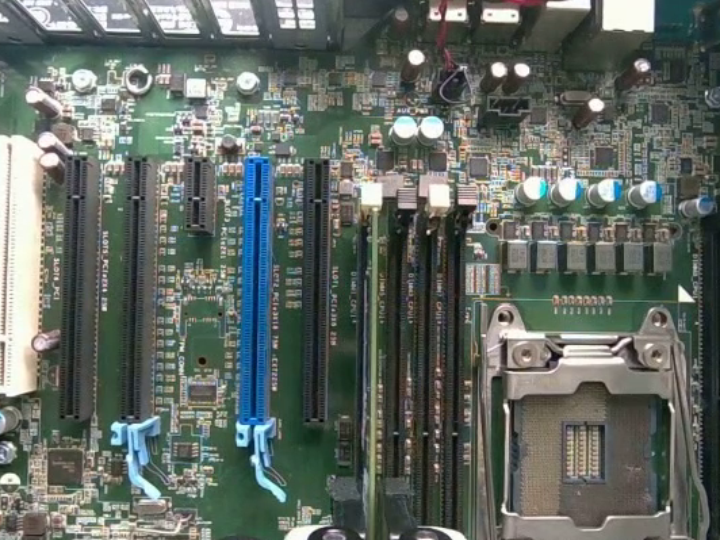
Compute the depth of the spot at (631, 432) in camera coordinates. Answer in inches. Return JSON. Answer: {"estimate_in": 7.4}
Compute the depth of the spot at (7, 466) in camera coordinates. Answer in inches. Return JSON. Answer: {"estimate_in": 7.0}
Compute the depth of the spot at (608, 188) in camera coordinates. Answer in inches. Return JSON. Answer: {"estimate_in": 7.4}
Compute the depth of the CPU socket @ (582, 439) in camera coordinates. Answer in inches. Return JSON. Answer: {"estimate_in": 7.4}
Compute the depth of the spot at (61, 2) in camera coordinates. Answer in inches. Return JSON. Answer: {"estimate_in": 6.6}
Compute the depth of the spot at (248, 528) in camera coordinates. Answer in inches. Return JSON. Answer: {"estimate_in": 7.1}
